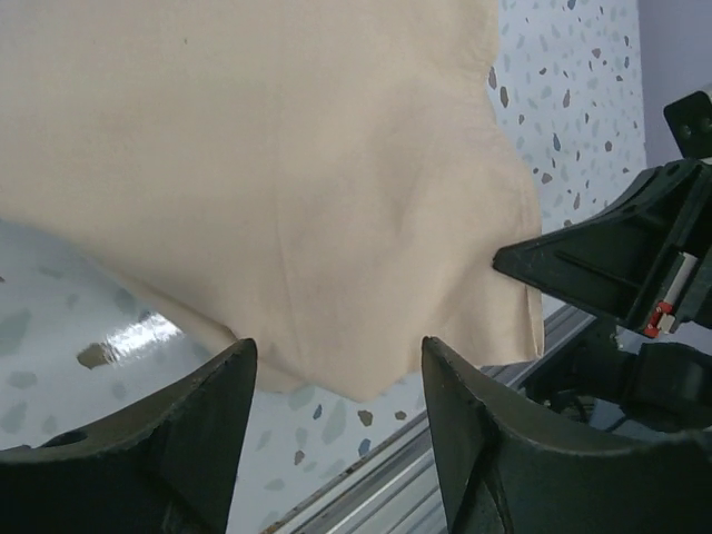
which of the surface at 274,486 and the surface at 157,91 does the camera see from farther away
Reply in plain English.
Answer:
Farther: the surface at 274,486
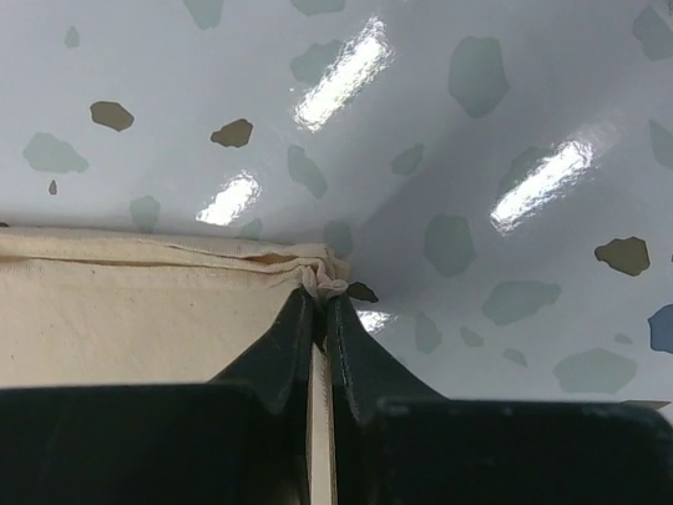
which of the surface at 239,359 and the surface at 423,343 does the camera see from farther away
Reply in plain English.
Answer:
Farther: the surface at 423,343
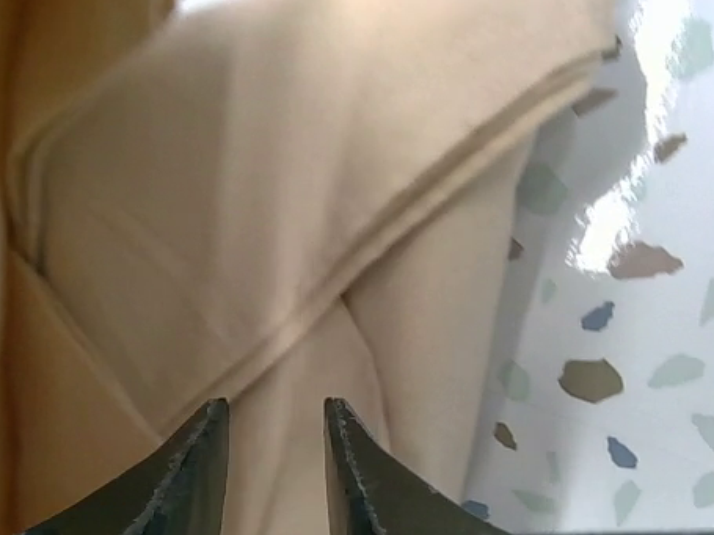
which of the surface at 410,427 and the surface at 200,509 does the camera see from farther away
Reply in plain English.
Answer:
Farther: the surface at 410,427
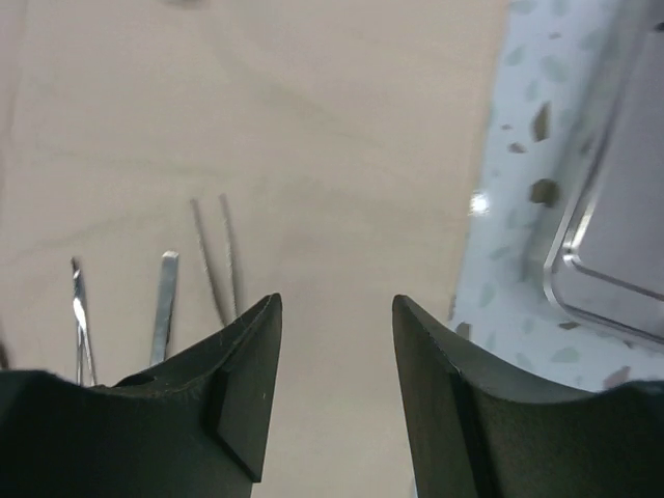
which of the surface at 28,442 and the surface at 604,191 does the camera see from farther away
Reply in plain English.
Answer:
Farther: the surface at 604,191
